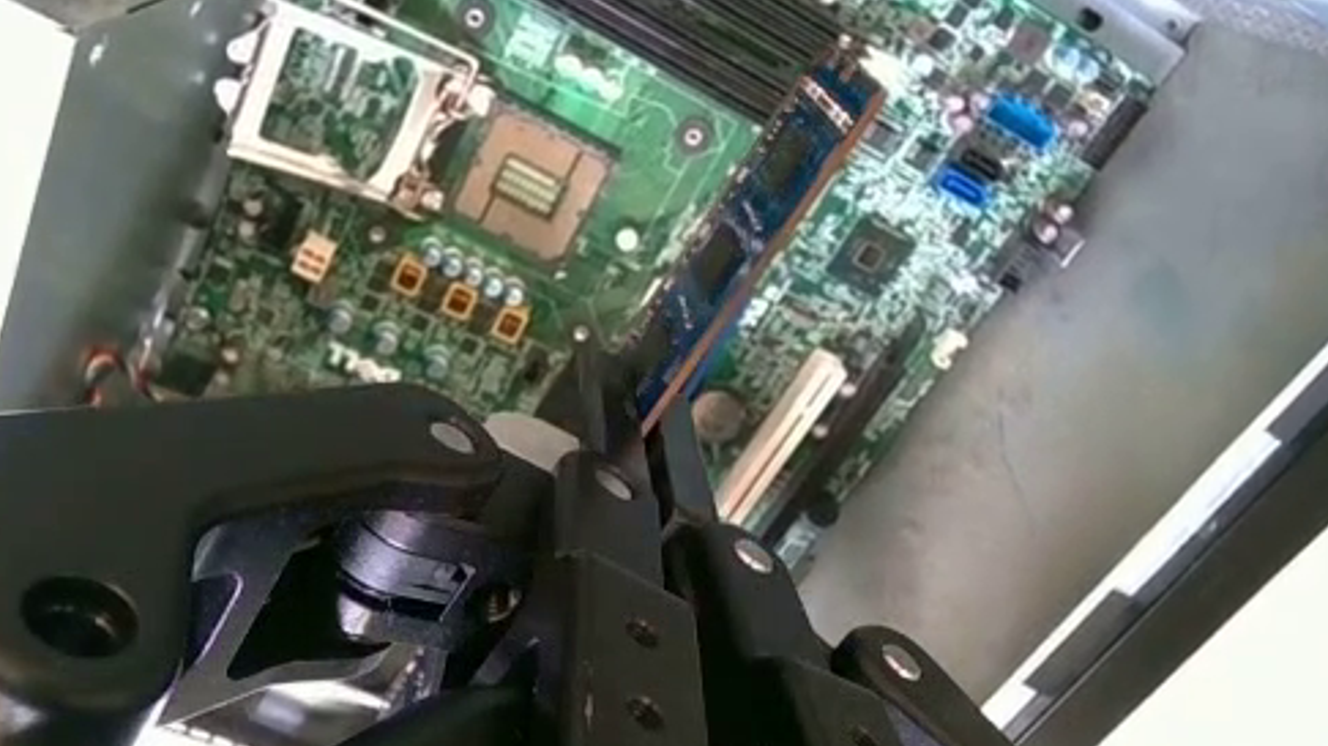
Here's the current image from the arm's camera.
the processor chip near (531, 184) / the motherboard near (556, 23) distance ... 2 inches
